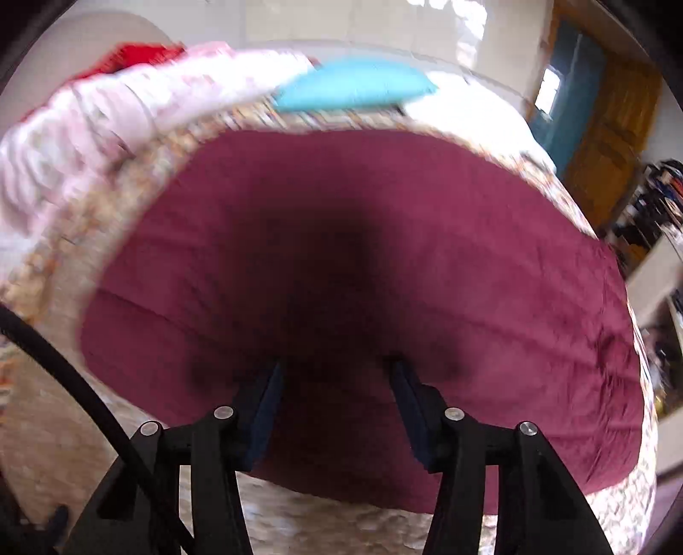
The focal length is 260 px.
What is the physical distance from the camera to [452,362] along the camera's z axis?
0.116 metres

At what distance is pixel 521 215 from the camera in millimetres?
148

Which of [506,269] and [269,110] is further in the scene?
[269,110]

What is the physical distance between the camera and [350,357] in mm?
126

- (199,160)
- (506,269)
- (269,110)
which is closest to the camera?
(506,269)

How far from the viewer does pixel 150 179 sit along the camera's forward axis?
12.46 inches

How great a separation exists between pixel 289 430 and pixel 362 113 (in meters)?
0.721

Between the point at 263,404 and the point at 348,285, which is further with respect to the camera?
the point at 348,285

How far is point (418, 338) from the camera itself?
4.81 inches

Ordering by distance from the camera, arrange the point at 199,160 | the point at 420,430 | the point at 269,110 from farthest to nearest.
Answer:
the point at 269,110, the point at 199,160, the point at 420,430

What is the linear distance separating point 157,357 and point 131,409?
0.055m

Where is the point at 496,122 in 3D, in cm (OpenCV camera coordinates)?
(42.1, -45.5, 48.8)

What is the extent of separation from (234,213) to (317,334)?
0.292ft

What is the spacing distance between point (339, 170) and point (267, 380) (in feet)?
0.426

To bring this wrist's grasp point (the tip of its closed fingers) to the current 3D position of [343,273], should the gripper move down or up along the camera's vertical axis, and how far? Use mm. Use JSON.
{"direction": "up", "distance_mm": 47}

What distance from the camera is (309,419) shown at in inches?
4.75

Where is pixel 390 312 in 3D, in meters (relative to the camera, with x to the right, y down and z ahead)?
(0.026, 0.009, 0.127)

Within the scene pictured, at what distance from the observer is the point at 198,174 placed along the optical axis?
0.524 ft

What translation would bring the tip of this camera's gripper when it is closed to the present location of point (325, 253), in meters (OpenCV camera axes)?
(-0.007, -0.058, 0.008)

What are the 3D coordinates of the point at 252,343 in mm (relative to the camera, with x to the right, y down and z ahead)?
(-43, 25, 126)

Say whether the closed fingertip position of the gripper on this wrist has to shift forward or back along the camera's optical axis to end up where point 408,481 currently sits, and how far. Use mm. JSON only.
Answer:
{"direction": "back", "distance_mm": 20}

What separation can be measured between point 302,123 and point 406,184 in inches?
18.77

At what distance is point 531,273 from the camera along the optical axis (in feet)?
0.425

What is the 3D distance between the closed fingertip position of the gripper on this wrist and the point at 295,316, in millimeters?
34

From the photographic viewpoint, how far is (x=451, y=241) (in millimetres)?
136

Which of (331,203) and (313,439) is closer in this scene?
(313,439)

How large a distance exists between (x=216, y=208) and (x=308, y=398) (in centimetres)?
12.5
